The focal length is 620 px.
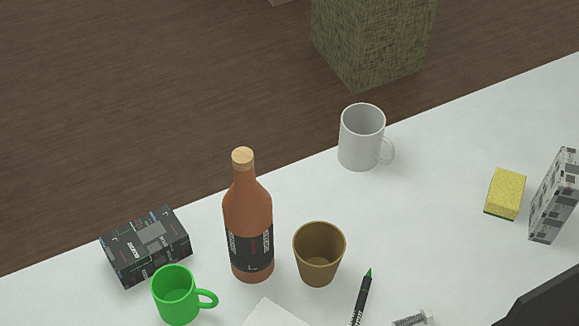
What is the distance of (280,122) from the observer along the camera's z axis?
252.4 centimetres

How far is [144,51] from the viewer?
2.786 m

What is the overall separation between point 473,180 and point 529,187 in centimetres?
10.7

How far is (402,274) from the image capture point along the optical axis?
1.066 meters

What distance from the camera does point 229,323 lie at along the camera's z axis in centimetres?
101.1

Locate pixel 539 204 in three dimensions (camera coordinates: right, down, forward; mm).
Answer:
(439, 72, 1084)

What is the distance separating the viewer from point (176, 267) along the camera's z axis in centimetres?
98.6

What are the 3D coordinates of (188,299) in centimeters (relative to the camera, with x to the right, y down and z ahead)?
(-15.7, 21.2, 95.8)

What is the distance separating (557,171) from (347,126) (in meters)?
0.391

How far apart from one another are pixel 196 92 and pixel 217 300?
175.0cm

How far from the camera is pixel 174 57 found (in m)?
2.763

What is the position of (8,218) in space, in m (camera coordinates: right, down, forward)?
(-1.008, 0.199, 2.235)

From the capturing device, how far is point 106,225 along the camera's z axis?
7.267ft

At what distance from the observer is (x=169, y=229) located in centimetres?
104.7

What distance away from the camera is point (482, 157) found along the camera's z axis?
122.8 cm

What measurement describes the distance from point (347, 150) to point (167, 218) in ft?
1.168
